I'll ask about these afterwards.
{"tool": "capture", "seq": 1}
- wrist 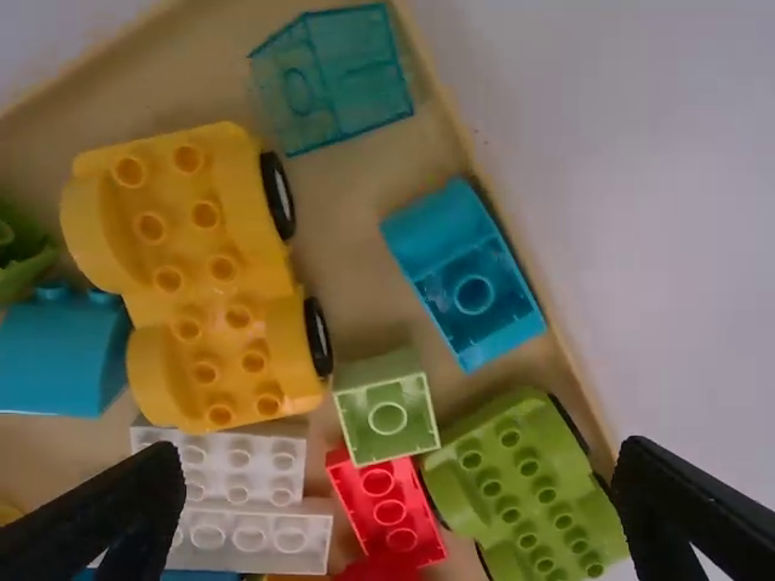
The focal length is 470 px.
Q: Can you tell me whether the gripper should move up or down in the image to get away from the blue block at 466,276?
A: down
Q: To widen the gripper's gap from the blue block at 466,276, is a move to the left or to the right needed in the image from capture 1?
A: left
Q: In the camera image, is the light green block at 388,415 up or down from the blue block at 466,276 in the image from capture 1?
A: down
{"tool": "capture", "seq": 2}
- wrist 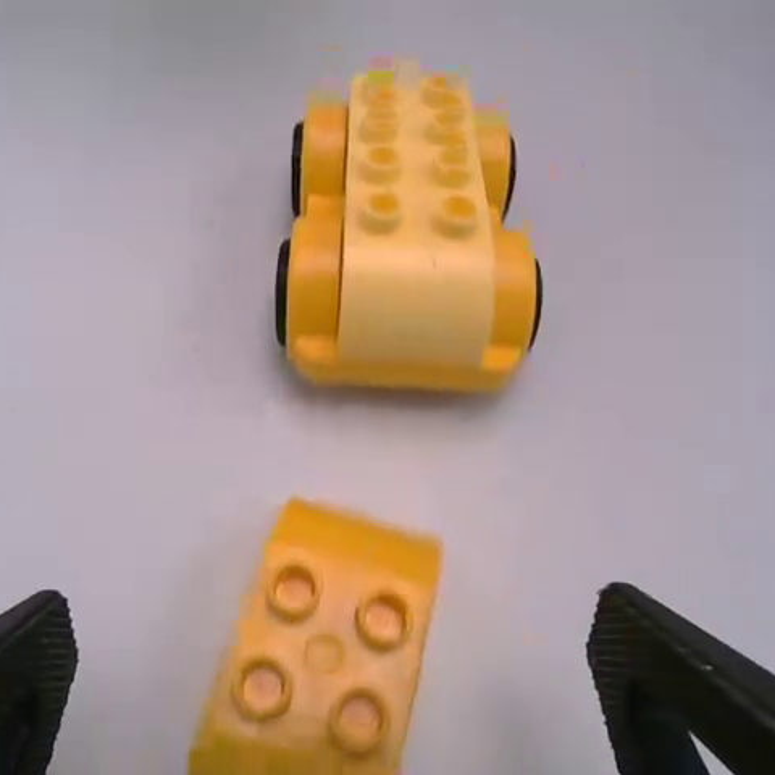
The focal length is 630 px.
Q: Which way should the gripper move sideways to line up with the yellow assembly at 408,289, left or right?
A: right
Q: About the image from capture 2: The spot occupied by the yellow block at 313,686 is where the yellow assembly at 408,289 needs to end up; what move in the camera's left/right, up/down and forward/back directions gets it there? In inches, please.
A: 0.8 in left, 2.7 in down, 1.3 in back
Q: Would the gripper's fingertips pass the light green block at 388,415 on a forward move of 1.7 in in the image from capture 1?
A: no
